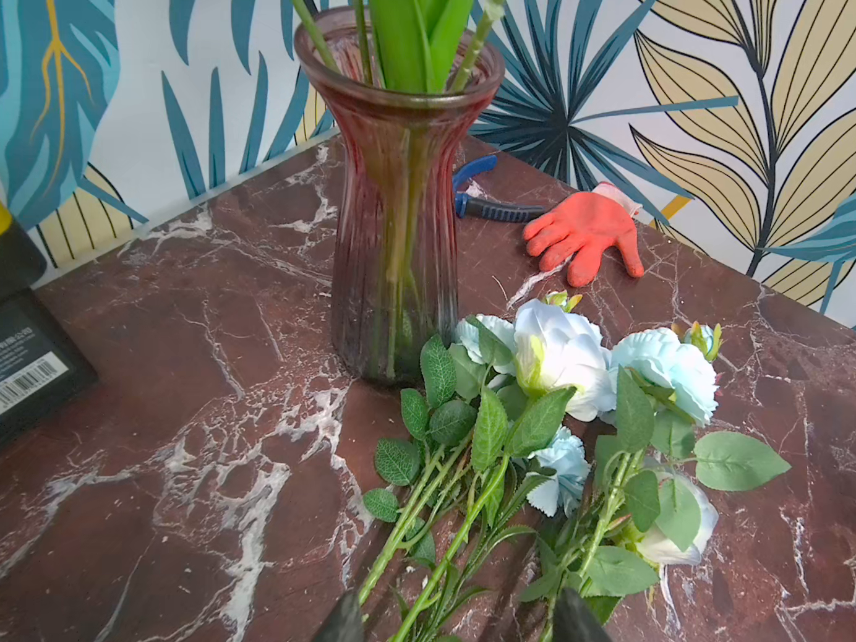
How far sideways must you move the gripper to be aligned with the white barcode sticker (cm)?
27.4 centimeters to the left
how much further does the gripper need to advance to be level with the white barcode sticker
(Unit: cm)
16.6 centimeters
